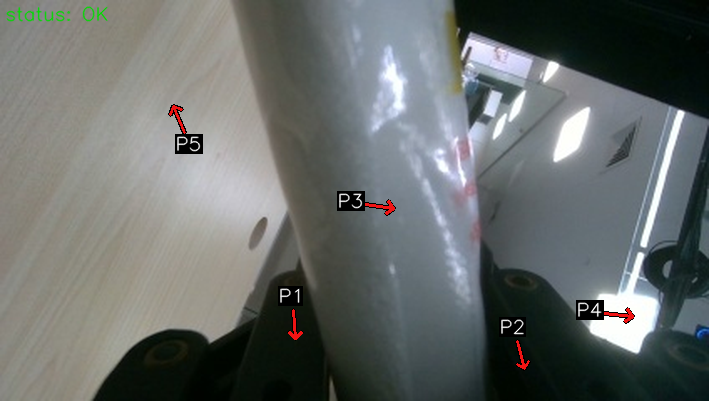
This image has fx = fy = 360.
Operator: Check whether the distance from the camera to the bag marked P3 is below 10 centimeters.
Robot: yes
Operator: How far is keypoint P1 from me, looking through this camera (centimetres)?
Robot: 6.5
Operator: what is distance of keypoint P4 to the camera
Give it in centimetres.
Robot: 218.2
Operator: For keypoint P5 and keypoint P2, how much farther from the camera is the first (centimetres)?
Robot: 19.2
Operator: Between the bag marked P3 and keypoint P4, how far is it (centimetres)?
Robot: 280.1
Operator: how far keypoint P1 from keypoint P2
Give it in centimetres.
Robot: 3.9
